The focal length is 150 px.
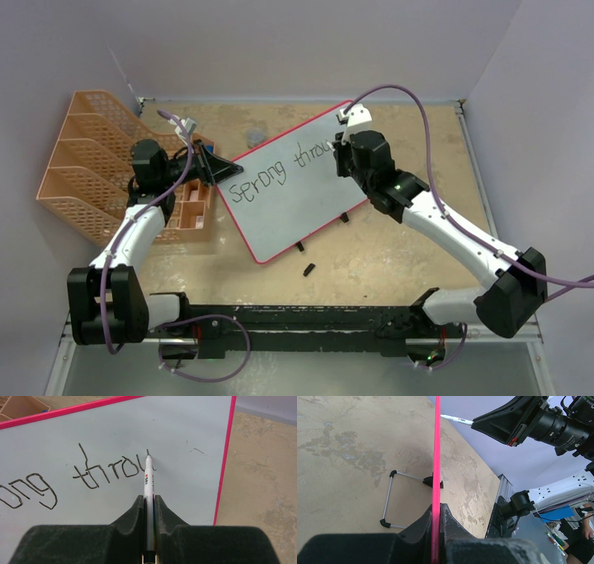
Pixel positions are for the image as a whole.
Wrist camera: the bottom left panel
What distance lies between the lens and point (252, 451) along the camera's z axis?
426 mm

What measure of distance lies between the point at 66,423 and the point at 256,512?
0.44m

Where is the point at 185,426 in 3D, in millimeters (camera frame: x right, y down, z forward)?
(41, -68, 184)

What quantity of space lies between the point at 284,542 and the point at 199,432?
0.37 meters

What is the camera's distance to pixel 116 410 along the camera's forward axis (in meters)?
0.16

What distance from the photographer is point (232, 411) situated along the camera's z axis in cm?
18.4

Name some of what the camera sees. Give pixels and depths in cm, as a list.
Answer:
- white marker [149, 478]: 15.6 cm

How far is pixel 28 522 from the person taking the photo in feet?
0.74

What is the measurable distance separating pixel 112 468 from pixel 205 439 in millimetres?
128

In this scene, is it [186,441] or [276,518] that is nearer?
[186,441]

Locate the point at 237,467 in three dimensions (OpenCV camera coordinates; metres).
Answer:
(0.235, -0.042, 0.413)

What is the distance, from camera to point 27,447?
0.17 metres

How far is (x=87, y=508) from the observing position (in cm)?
23.1

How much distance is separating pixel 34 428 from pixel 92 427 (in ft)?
0.19

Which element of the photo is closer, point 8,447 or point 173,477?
point 8,447

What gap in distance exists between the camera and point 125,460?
0.20 meters

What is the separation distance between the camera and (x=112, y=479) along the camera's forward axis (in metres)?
0.21

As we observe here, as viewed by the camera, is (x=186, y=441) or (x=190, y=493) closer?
(x=186, y=441)
